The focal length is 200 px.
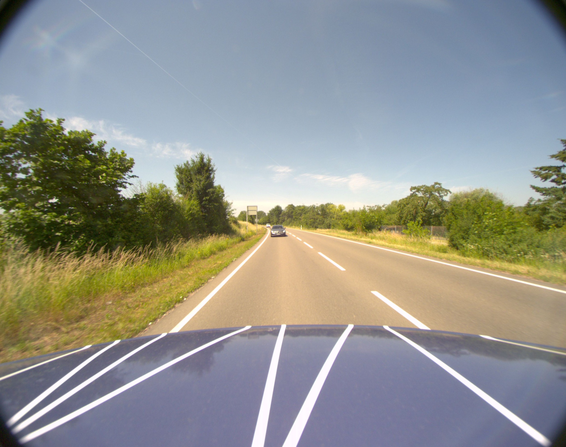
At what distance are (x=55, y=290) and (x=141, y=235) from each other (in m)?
4.92

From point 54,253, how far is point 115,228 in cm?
228

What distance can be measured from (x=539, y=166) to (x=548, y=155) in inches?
60.2

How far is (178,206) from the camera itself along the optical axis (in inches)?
523

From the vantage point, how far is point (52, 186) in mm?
5678

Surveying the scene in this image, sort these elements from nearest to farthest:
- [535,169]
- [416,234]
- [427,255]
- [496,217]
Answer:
[427,255] < [496,217] < [416,234] < [535,169]

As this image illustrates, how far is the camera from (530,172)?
27634mm

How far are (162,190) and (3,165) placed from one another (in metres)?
6.62

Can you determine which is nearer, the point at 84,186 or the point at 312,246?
the point at 84,186

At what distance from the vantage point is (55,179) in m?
6.02

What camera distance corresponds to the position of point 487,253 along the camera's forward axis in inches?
321

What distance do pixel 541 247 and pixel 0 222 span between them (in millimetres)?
16315

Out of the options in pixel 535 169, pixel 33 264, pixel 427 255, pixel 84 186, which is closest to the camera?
pixel 33 264

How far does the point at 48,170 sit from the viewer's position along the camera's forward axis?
5475 mm

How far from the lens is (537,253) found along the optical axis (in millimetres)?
7015

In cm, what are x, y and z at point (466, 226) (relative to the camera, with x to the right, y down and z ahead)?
(926, 6, 1011)

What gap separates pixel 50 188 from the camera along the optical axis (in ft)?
18.3

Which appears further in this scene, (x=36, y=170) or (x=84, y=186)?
(x=84, y=186)

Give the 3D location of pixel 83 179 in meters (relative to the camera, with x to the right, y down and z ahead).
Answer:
(-6.83, -1.57, 6.75)

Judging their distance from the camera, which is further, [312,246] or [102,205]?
[312,246]

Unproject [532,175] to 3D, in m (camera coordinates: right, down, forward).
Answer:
(34.36, -6.98, 27.45)

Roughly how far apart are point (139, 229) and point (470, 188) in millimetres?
69122

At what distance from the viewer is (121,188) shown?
7.41 metres
